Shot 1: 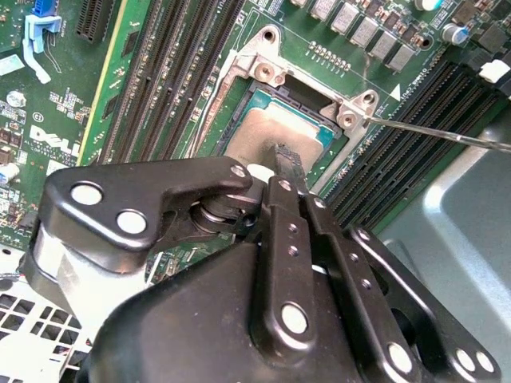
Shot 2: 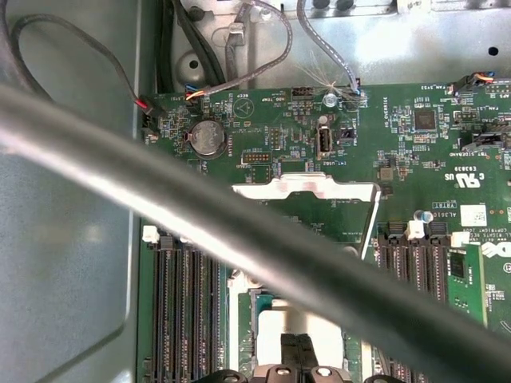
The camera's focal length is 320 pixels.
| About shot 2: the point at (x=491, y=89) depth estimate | 17 cm. |
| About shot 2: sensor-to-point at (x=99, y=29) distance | 15 cm. |
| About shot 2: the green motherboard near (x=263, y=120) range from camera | 18 cm. |
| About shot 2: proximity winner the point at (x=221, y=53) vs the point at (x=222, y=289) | The point at (x=222, y=289). |
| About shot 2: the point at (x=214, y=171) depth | 18 cm. |
